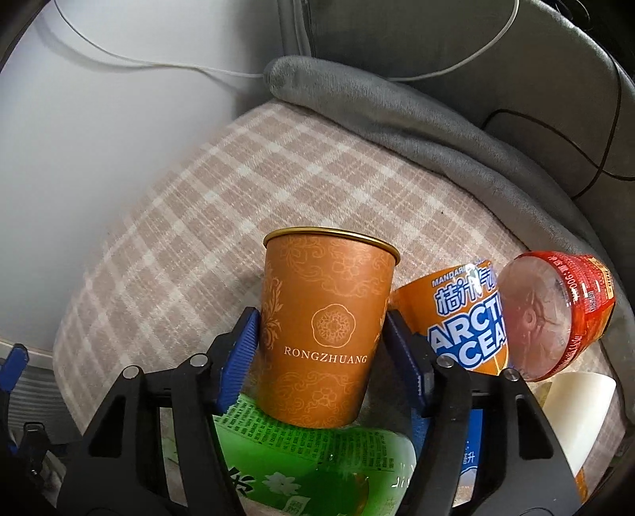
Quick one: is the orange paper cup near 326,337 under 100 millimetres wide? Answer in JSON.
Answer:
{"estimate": true}
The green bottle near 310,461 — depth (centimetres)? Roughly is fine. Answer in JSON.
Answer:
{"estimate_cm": 8}
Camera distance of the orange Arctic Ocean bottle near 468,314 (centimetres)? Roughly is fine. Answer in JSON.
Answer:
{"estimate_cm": 9}
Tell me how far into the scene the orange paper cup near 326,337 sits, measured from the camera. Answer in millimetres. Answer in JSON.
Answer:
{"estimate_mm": 90}
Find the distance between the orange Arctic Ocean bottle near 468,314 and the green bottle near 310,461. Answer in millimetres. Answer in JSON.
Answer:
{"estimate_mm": 95}
